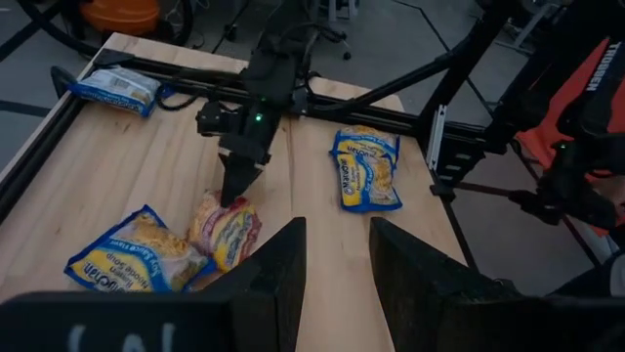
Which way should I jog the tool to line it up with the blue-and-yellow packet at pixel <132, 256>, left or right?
For the blue-and-yellow packet at pixel <132, 256>, it's left.

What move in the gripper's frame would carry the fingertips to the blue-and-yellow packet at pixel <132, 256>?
It's 23.6 cm to the left, 16.7 cm down and 23.5 cm forward.

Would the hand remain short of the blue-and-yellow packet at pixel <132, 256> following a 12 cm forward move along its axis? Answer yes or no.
yes

